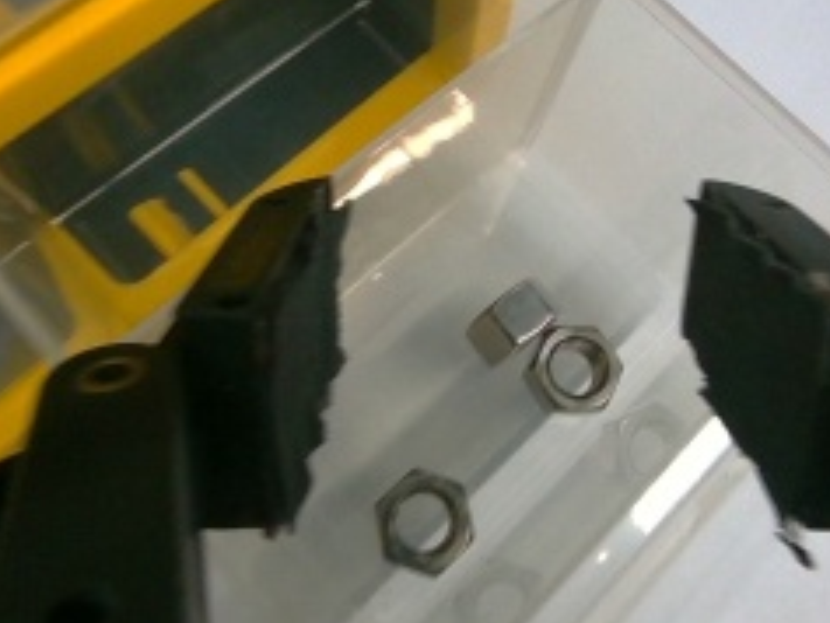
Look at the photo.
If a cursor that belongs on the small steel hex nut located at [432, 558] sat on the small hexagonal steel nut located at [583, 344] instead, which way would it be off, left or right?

right

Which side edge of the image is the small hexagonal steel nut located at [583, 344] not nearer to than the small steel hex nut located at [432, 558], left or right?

left

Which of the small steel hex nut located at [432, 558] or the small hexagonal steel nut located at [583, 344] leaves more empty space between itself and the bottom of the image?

the small hexagonal steel nut

